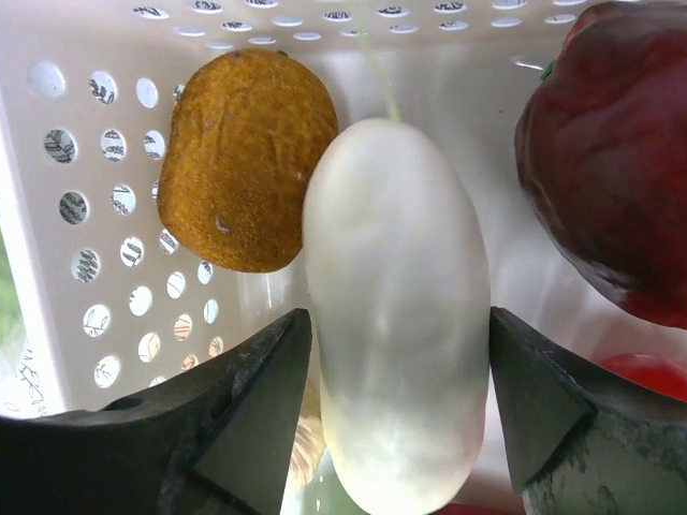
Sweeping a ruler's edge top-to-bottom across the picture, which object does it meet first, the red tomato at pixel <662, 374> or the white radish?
The white radish.
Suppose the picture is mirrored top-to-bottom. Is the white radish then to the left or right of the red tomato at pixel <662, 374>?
Left.
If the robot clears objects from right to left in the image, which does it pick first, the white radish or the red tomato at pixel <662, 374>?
The red tomato.
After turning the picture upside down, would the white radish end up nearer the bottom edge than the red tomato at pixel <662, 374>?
Yes.
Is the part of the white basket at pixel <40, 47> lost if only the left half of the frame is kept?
No.
